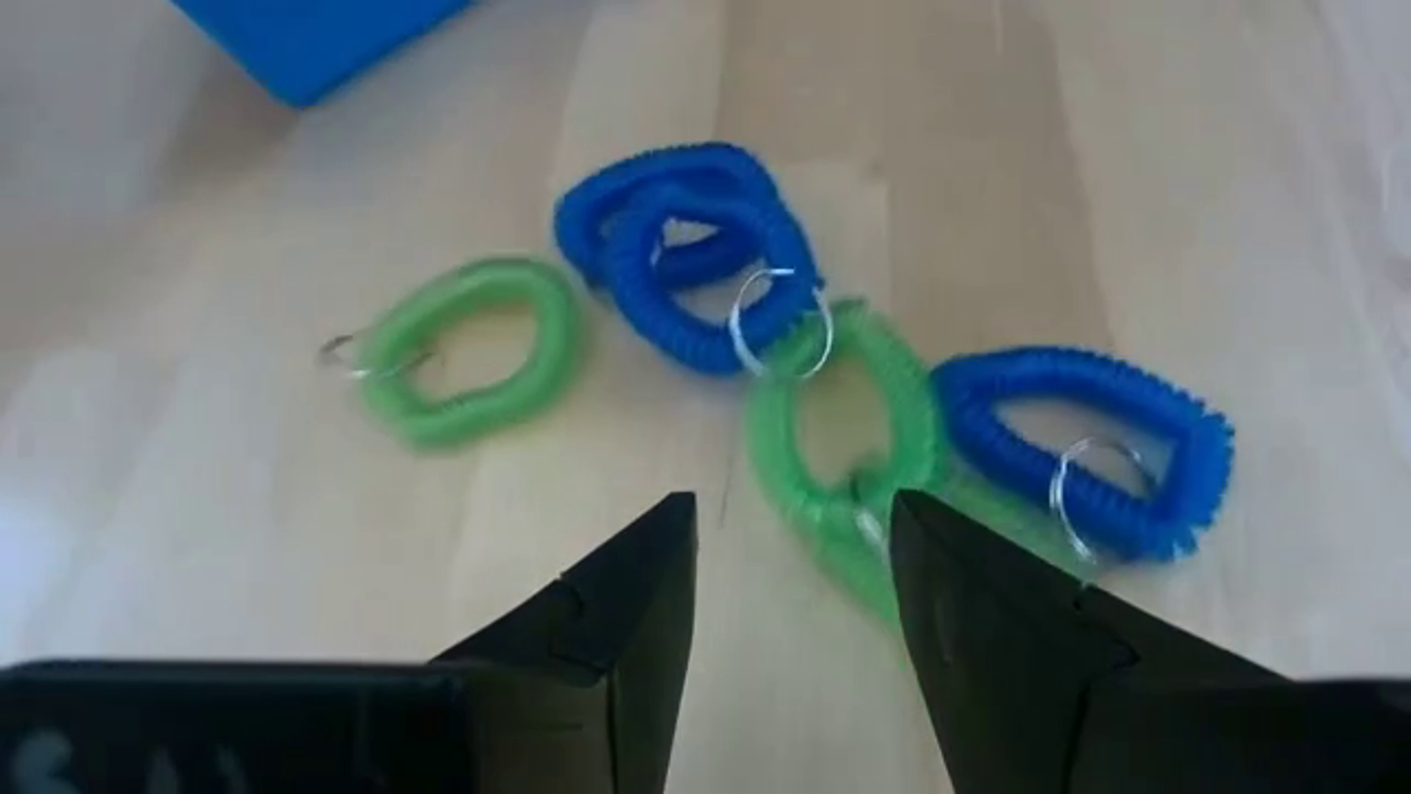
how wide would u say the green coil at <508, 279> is 56 millimetres
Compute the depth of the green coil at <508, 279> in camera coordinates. 181 millimetres
